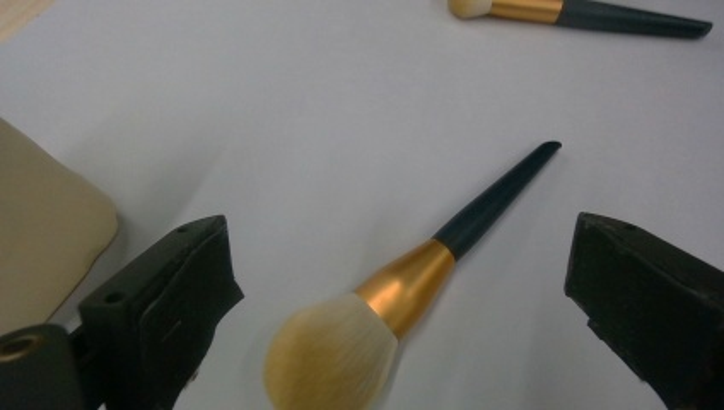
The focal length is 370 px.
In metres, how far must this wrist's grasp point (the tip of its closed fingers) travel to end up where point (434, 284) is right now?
0.064

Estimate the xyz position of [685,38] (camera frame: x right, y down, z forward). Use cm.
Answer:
(22.0, -11.4, 25.1)

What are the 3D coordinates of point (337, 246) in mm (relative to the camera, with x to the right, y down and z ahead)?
(-13, 21, 192)

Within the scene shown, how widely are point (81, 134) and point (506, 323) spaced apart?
10.55 inches

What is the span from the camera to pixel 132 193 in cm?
20.9

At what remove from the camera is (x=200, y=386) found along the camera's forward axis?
0.164 m

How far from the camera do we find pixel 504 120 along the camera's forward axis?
22.6 cm

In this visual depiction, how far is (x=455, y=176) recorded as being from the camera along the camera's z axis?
209 mm

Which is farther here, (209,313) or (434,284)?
(434,284)

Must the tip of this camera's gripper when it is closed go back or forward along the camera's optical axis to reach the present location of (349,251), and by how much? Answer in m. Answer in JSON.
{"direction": "forward", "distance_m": 0.077}

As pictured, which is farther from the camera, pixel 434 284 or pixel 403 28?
pixel 403 28

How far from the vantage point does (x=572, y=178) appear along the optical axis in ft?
0.679

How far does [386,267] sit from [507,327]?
0.208 ft

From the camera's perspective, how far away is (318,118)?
23.0 centimetres

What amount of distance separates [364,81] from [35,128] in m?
0.210

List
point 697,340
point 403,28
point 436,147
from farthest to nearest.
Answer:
point 403,28 → point 436,147 → point 697,340

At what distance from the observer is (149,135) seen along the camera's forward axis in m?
0.227

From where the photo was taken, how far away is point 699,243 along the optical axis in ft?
0.618

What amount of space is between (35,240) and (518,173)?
22.6 cm

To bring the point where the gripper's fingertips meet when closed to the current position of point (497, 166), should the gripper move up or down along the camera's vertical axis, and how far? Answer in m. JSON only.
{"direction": "up", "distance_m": 0.030}

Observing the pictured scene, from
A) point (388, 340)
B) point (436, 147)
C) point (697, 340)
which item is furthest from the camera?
point (436, 147)

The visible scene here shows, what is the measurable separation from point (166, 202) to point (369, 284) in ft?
0.412

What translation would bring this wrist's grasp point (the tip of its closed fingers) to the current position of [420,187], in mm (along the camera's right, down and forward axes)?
(23, -18, 93)

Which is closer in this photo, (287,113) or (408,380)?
(408,380)

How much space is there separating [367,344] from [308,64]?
0.188m

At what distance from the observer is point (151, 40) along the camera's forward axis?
0.265 metres

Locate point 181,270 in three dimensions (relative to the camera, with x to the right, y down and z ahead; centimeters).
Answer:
(-3.5, 1.3, 7.1)
